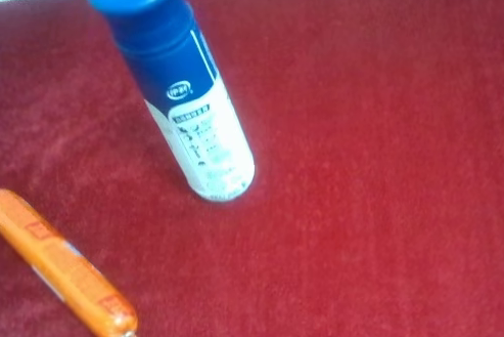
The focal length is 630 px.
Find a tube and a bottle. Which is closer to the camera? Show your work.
Tube: pixel (61, 265), depth ~ 42.5 cm
Bottle: pixel (181, 91), depth ~ 37.1 cm
Comparison: 37.1 < 42.5
Answer: bottle
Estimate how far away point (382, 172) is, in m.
0.458
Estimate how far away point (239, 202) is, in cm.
46.5
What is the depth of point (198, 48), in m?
0.360
